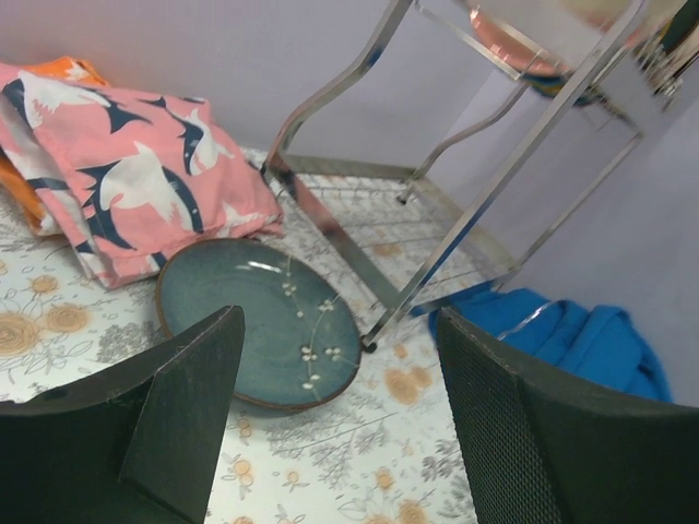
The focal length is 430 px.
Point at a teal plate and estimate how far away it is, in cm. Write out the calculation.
Position in the image: (301, 348)
Edges: (182, 250), (341, 392)
Apparent size = sqrt((341 - 182)^2 + (392 - 250)^2) = 213 px
Real size ≈ 20.5 cm
Distance = focal length * real size / apparent size = 430 * 20.5 / 213 = 41.4 cm
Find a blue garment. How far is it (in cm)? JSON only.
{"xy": [595, 344], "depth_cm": 56.7}
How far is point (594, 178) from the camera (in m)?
0.68
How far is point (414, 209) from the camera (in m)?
0.90
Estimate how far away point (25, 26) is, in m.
0.51
